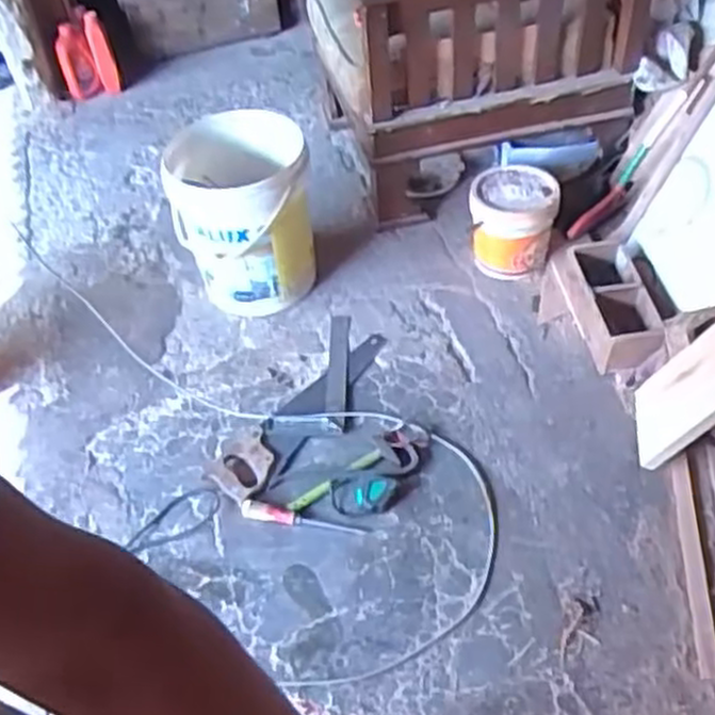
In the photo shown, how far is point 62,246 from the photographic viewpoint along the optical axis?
214.7 centimetres

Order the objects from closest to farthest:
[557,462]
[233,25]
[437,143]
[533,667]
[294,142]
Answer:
[533,667] < [557,462] < [294,142] < [437,143] < [233,25]

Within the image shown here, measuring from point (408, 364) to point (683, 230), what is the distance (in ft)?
2.23

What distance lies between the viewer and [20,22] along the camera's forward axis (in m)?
2.39

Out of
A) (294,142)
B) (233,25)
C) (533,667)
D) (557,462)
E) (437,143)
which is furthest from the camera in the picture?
(233,25)

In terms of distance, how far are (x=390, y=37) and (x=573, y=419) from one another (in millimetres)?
884

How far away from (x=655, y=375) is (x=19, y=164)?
1.82 meters

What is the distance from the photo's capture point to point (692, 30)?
6.640 feet

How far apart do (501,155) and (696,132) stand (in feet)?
1.60

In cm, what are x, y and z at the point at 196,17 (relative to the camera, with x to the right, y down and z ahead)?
(-49.6, -104.8, 261.1)

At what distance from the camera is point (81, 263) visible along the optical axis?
7.011 feet

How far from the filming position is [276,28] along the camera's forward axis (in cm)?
268.0

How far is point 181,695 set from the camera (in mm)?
386

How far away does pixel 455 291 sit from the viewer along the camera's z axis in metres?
1.95

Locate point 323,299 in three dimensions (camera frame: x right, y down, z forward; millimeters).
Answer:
(-79, -133, 1929)

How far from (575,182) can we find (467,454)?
93.7 cm

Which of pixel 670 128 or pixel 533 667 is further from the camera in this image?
pixel 670 128

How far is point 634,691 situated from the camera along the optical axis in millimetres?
1269

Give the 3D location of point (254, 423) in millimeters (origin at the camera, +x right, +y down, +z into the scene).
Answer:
(-211, 135, 1689)

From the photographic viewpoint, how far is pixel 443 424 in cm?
167.4

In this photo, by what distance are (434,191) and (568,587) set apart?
1.12 metres

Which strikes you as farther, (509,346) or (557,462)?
(509,346)

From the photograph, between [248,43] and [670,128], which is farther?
[248,43]
